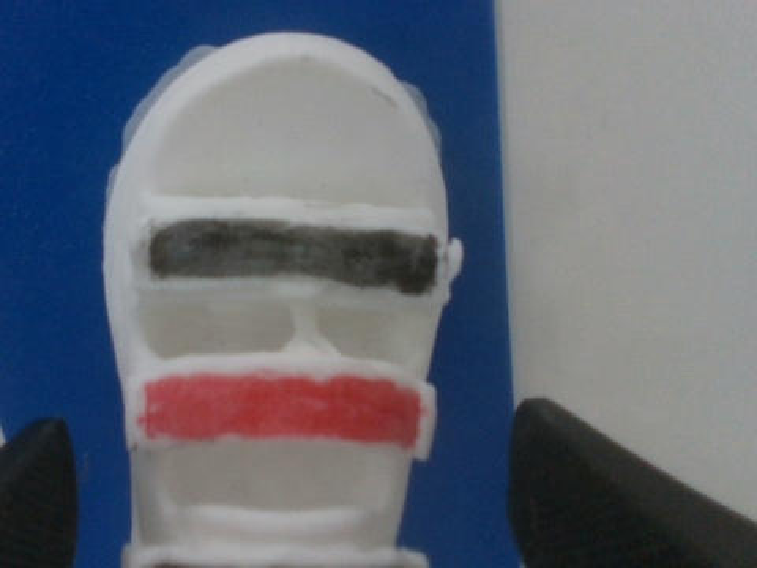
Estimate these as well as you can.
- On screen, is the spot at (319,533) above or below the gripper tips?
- Below.
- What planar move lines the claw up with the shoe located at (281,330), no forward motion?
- 3 millimetres left, 30 millimetres up.
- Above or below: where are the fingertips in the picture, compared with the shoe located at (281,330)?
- Below.
